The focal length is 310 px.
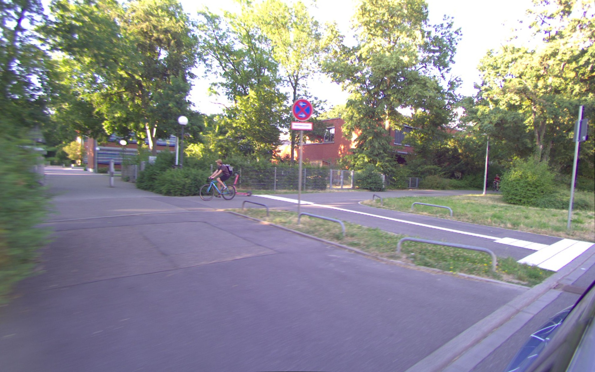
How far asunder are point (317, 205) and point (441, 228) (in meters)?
4.94

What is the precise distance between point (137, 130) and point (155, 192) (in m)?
20.1

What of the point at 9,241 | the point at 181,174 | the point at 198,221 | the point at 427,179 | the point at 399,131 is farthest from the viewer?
the point at 399,131

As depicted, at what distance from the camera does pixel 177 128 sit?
18083 mm

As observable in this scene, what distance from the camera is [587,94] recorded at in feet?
54.3

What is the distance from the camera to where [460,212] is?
37.4ft

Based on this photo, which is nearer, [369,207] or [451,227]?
[451,227]

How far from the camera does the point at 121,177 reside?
2896 cm

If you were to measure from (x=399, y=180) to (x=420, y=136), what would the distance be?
221 inches

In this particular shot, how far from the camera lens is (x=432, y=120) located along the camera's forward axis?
31.7m

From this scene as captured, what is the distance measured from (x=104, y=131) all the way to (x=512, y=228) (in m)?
37.4

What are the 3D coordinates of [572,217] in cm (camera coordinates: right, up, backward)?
(990, -121, -1093)

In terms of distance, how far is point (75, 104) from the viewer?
103ft

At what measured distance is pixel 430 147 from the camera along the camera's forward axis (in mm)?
31465

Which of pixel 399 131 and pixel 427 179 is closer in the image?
pixel 427 179

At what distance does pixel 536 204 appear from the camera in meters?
15.5

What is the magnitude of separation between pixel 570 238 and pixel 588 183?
25515mm

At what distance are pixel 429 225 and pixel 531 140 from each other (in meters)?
13.8

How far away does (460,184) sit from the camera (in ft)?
107

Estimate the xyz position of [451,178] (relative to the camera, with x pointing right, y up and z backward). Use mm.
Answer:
(16546, 412, -32317)

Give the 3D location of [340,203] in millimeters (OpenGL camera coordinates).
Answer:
(2077, -871, -13505)

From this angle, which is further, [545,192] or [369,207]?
[545,192]

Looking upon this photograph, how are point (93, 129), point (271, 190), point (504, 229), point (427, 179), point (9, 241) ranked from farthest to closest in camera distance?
point (93, 129)
point (427, 179)
point (271, 190)
point (504, 229)
point (9, 241)
